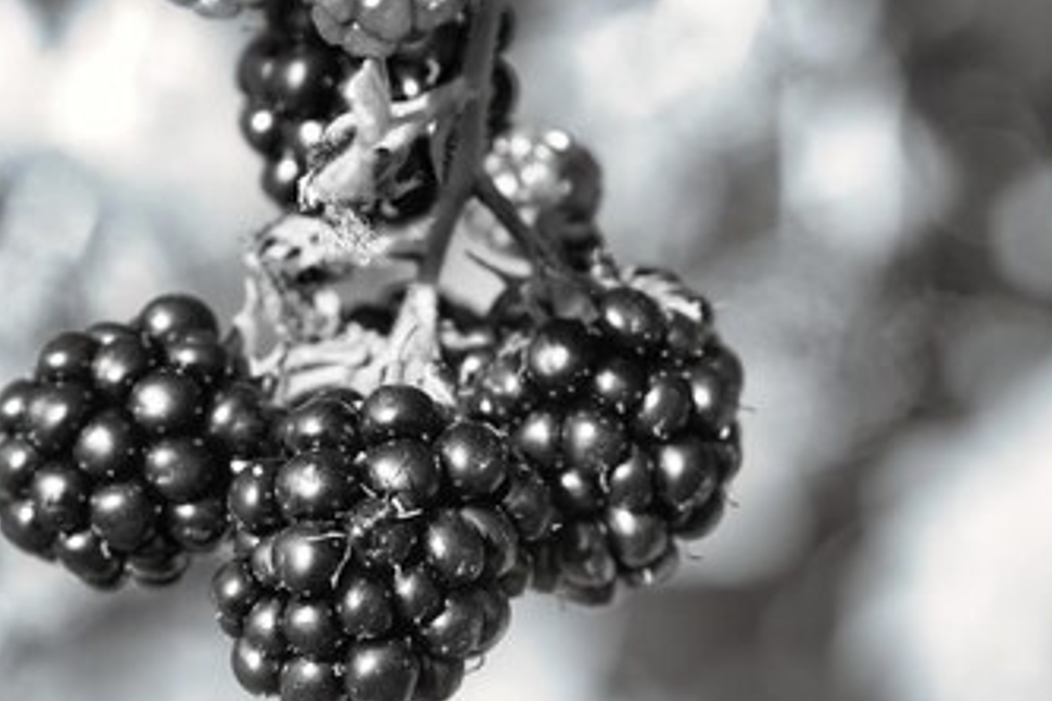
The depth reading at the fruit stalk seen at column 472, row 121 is 13.8cm.
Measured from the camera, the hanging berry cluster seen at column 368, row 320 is 14.8cm away.
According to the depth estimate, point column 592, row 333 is 13.6cm from the camera.
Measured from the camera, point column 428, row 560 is 12.7cm away.
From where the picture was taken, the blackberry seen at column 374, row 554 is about 12.7cm away.
